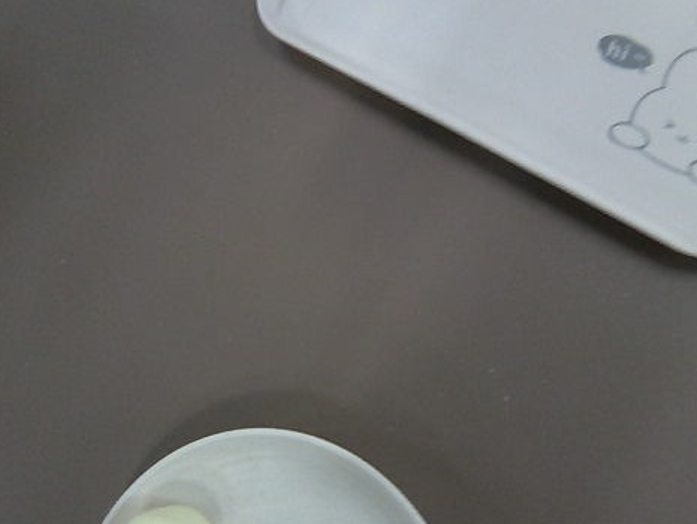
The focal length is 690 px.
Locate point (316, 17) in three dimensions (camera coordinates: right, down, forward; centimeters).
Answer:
(-1.9, -14.3, 40.2)

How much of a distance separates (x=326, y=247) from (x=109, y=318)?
13.4cm

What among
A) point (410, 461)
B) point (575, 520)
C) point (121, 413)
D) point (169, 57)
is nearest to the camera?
point (575, 520)

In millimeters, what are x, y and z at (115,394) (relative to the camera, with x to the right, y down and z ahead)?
(-130, 74, 391)

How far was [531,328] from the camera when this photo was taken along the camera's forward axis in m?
0.337

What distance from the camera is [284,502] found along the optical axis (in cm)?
34.9

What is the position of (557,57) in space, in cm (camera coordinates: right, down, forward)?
(10.9, -10.7, 35.7)

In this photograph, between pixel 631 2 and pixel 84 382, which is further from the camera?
pixel 84 382

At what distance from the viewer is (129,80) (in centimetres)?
43.0

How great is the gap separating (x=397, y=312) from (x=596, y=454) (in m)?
0.115

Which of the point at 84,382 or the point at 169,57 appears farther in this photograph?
the point at 169,57

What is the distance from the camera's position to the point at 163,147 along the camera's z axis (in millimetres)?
414

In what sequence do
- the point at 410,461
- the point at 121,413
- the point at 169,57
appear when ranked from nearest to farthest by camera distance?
the point at 410,461 → the point at 121,413 → the point at 169,57

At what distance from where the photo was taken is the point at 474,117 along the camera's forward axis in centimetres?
36.3

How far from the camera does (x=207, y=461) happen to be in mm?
352

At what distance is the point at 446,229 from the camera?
35.8 cm

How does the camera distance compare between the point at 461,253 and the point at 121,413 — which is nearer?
the point at 461,253

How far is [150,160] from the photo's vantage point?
415mm

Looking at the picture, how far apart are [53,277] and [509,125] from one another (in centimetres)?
27.8

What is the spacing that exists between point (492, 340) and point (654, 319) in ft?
0.248

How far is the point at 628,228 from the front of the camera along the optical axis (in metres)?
0.334

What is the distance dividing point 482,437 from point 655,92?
192mm

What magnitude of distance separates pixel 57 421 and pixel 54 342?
45 mm
